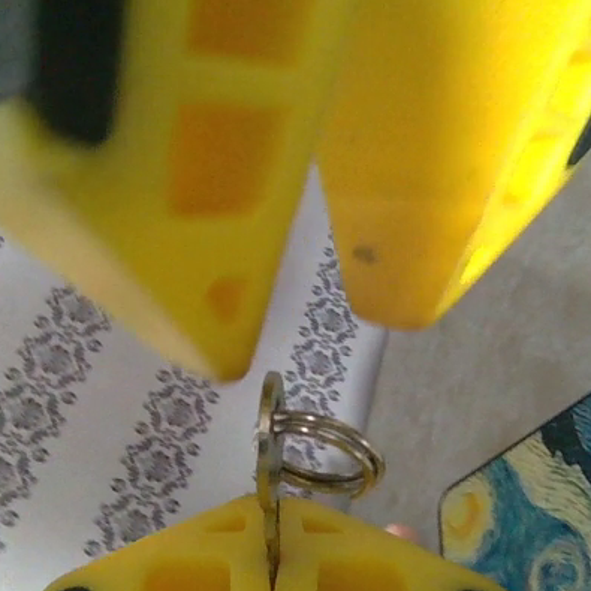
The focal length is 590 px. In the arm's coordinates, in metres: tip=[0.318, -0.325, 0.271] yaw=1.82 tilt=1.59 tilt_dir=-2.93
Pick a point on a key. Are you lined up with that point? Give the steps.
Key: pixel (268, 458)
Where the gripper would land if it went straight down: right of the image
Gap right in the image ≈ 0.012 m (measured parallel to the ground, though from here the point appears left of the landing spot)
Gap up in the image ≈ -0.001 m
Image right, in the arm's axes = (cos(yaw), sin(yaw)) = (cos(1.82), sin(1.82)) = (-0.247, 0.969)
Image up, in the arm's axes = (-sin(yaw), cos(yaw)) = (-0.969, -0.247)
Move = gap right × image right + gap up × image up = 0.012 × (-0.247, 0.969) + (-0.001) × (-0.969, -0.247) = (-0.002, 0.012) m
Target = tip + move = (0.318, -0.325) + (-0.002, 0.012) = (0.316, -0.313) m
Length of the move = √((-0.002)² + 0.012²) = 0.012 m
Lined up (within 0.02 m)? 0.012 < 0.02, so yes
